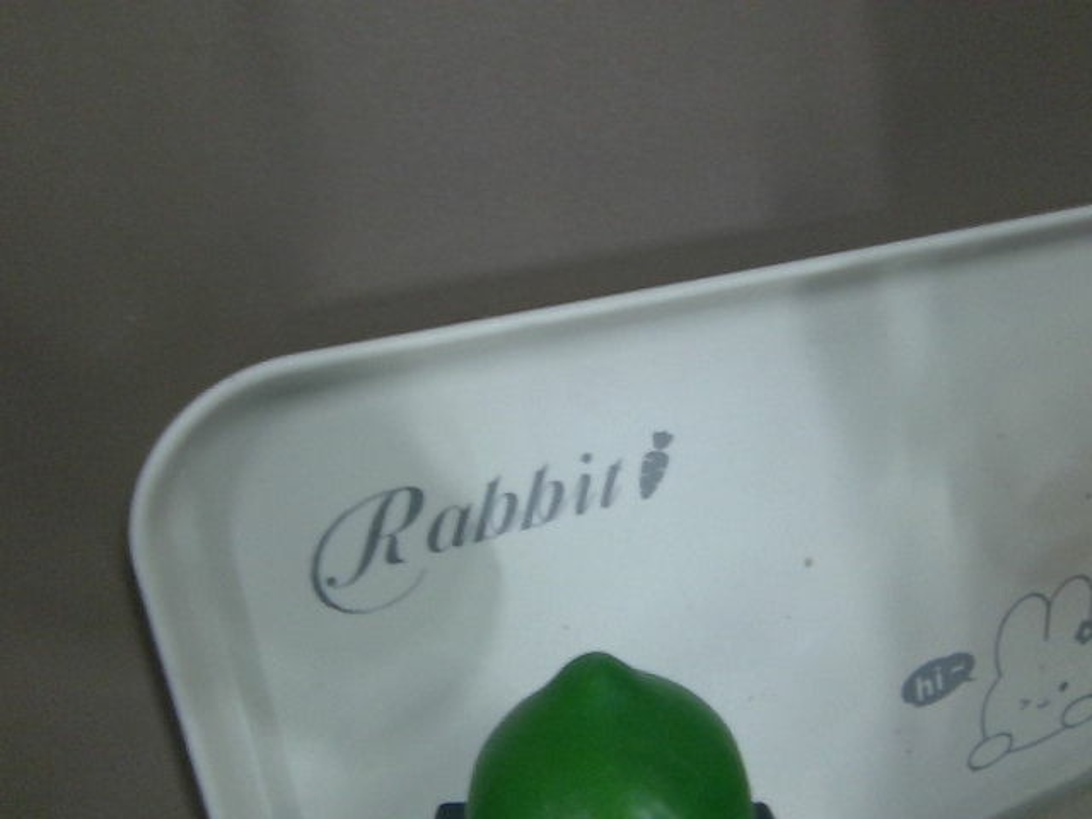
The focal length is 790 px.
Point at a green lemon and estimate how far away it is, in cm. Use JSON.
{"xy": [609, 743], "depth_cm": 12.0}
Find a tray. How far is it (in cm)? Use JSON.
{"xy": [768, 442], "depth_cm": 20.5}
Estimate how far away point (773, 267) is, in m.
0.187
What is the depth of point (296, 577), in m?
0.171
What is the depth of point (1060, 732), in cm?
27.6
